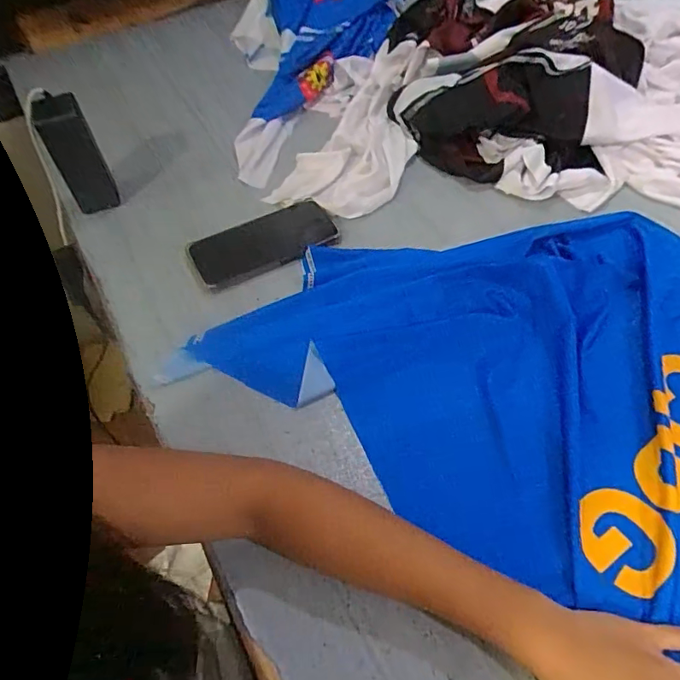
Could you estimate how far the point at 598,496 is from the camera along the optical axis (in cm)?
41.8

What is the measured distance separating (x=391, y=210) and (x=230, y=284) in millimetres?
222

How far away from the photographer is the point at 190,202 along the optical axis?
0.69 m

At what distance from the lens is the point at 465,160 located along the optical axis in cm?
68.0

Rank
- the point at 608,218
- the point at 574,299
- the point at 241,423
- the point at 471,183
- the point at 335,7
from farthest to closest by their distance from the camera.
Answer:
the point at 335,7 > the point at 471,183 > the point at 608,218 > the point at 574,299 > the point at 241,423

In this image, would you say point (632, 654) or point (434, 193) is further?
point (434, 193)

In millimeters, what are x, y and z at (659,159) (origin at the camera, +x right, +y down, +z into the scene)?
(399, -226, 632)

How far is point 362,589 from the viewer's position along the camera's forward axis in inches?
15.09

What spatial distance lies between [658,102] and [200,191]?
0.62 meters

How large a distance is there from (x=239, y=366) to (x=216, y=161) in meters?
0.38

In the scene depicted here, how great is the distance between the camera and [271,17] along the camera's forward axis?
3.059 ft

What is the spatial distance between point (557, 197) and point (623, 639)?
0.48 metres

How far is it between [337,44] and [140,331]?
0.57 metres

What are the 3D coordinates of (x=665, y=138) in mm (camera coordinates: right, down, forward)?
(408, -253, 636)

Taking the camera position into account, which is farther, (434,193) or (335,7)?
(335,7)

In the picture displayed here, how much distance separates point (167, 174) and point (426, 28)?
0.44 metres

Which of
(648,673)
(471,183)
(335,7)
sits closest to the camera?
(648,673)

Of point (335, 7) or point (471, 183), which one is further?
point (335, 7)

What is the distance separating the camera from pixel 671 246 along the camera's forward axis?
57.3 centimetres

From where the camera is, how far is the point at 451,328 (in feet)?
1.68

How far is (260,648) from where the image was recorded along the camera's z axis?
1.196 feet

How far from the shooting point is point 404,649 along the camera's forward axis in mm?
363

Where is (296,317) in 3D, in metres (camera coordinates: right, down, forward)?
(-0.045, -0.024, 0.533)
